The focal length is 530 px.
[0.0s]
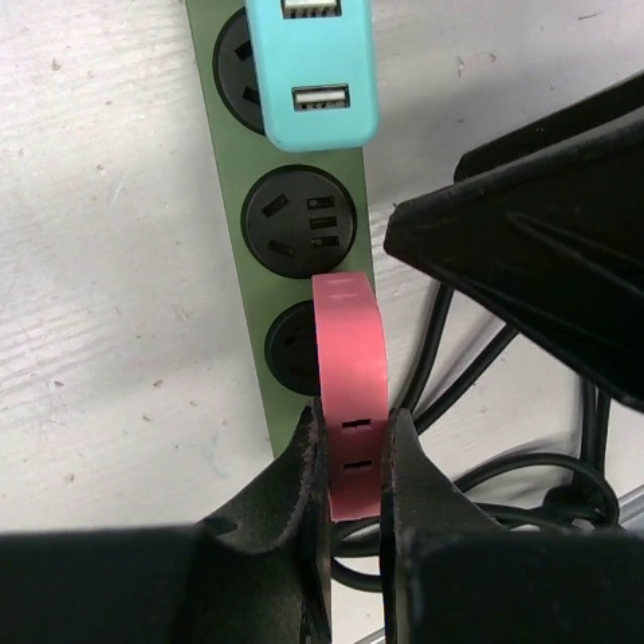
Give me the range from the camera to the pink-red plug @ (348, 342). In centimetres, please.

Depth: 12.4cm.

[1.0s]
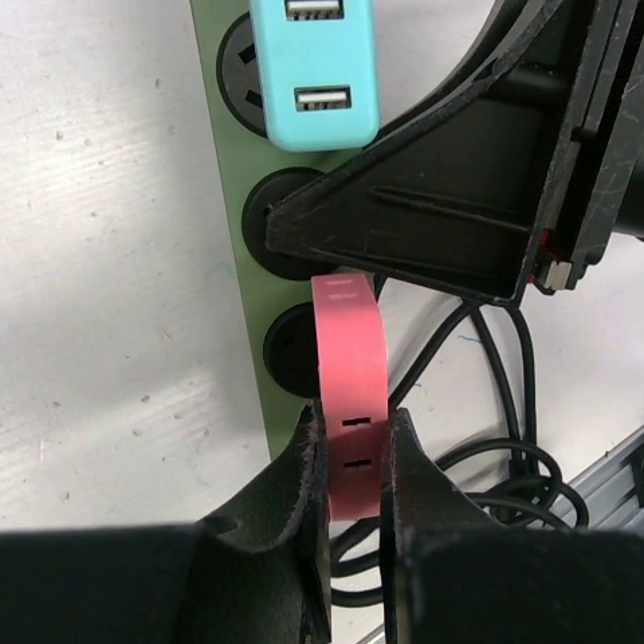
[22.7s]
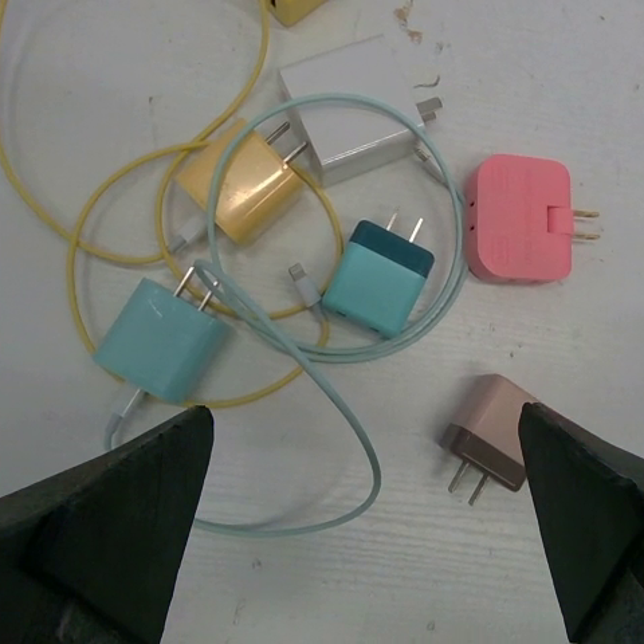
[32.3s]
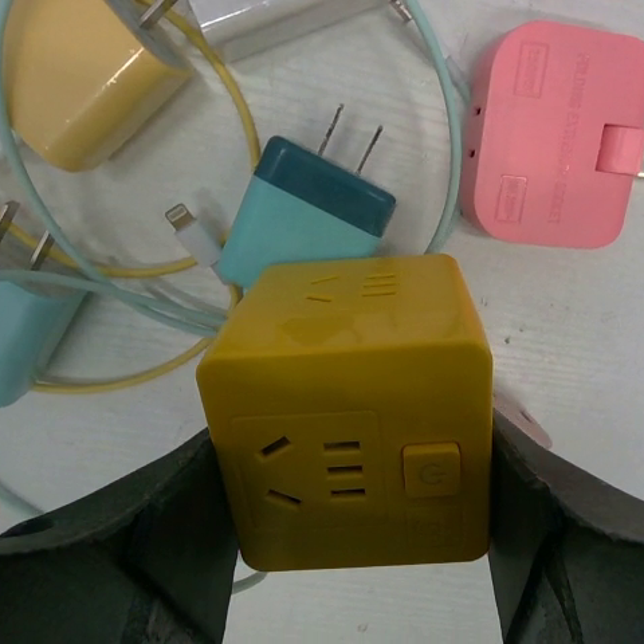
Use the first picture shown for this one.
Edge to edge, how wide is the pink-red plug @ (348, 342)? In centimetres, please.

1.6cm wide.

